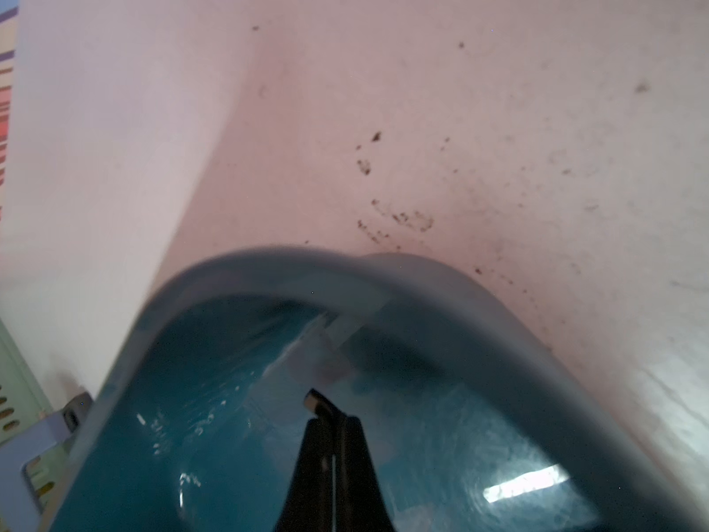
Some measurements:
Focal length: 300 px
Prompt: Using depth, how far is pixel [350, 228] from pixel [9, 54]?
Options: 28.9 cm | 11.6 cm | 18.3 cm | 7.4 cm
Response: 28.9 cm

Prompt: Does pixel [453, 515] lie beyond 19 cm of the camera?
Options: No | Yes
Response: No

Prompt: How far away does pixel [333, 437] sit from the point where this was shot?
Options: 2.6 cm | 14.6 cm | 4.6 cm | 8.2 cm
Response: 8.2 cm

